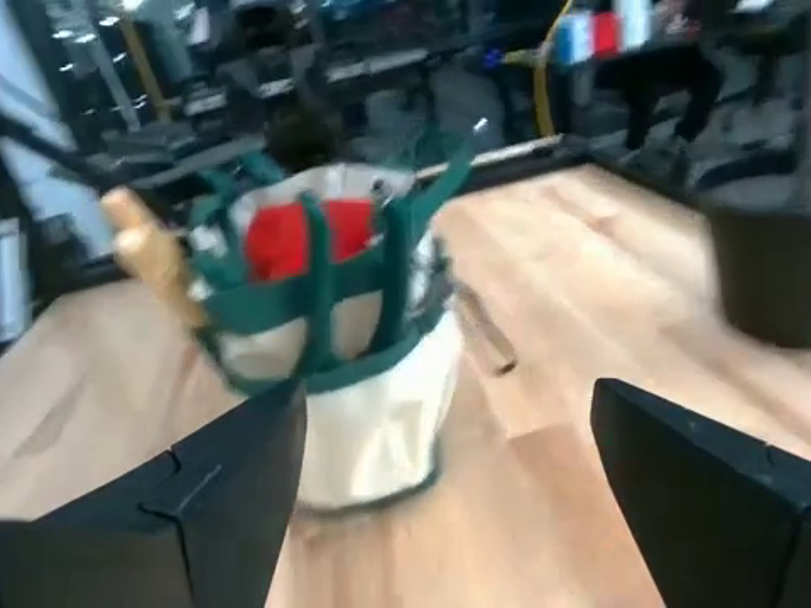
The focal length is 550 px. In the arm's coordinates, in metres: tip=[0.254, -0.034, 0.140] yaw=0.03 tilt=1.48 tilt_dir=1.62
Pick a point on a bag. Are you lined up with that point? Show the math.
Bag: at (347, 326)
Spot straight below the gripper: below the image
Error right in the image ≈ -0.046 m
Error up in the image ≈ 0.119 m
Image right, in the arm's axes = (cos(yaw), sin(yaw)) = (cos(0.03), sin(0.03)) = (1.000, 0.030)
Image up, in the arm's axes = (-sin(yaw), cos(yaw)) = (-0.030, 1.000)
Move = error right · image right + error up · image up = -0.046 · (1.000, 0.030) + 0.119 · (-0.030, 1.000) = (-0.050, 0.118) m
Target = tip + move = (0.254, -0.034) + (-0.050, 0.118) = (0.204, 0.084) m
Distance to move = √((-0.050)² + 0.118²) = 0.128 m
Lined up (within 0.02 m)? 0.128 ≥ 0.02, so no
